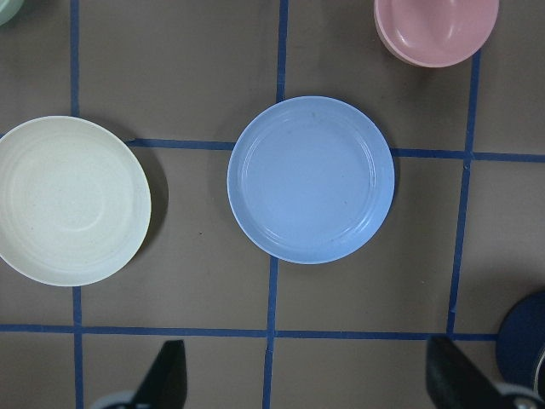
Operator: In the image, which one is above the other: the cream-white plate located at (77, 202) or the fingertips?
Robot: The cream-white plate located at (77, 202)
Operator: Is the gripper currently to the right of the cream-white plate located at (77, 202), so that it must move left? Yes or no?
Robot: Yes
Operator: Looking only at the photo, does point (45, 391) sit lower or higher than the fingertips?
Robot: Lower
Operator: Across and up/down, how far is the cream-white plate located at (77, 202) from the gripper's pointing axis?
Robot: 25.6cm to the left, 3.1cm up
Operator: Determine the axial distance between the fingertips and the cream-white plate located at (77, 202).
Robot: Approx. 32.9cm
